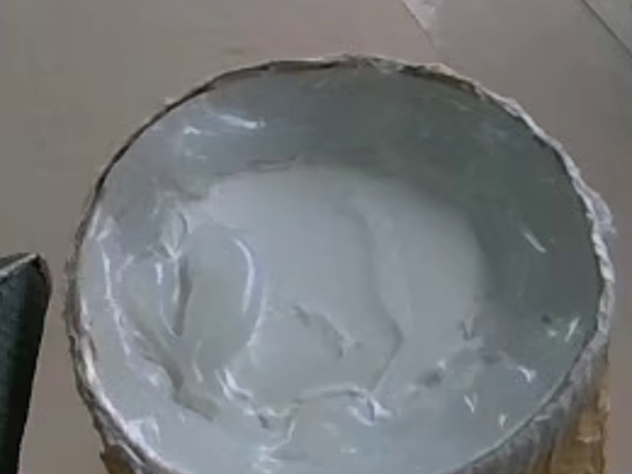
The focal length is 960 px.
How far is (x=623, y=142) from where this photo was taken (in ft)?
0.644

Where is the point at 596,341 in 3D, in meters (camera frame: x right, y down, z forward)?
(0.023, 0.009, 0.081)

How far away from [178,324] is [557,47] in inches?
6.04

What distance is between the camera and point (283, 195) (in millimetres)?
95

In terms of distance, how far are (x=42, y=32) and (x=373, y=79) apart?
161 millimetres

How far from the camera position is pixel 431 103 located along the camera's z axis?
0.319 feet

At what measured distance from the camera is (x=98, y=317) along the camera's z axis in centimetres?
8.6

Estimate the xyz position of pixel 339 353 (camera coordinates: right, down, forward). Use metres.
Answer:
(0.002, 0.010, 0.085)

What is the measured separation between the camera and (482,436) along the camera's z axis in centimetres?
7.8

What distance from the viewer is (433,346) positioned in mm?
84

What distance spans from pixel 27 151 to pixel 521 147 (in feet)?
0.472

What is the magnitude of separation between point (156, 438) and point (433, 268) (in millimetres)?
29

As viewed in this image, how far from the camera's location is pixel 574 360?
3.16 inches

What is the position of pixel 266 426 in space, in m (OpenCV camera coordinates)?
(-0.004, 0.016, 0.081)

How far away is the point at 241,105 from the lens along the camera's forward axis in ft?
0.326

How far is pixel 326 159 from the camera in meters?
0.097
